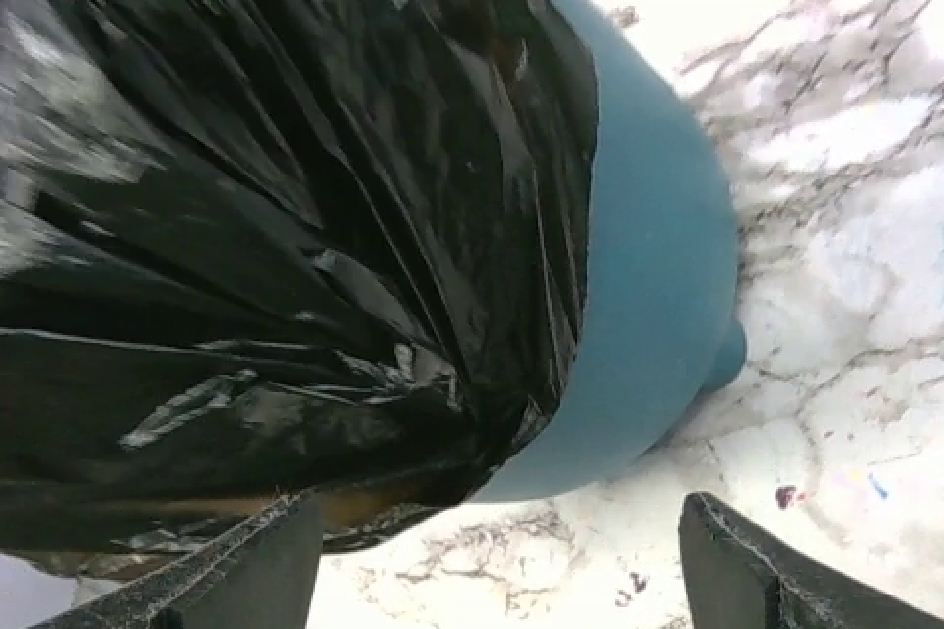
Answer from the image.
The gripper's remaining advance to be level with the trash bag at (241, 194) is 3.9 cm.
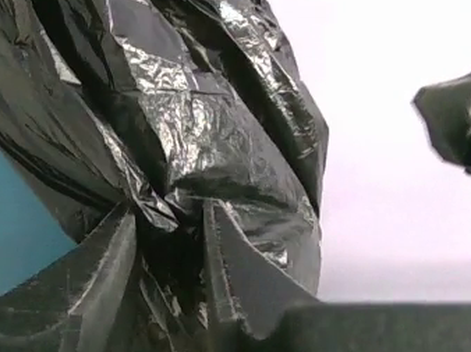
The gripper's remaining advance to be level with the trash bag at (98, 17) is 1.7 cm.
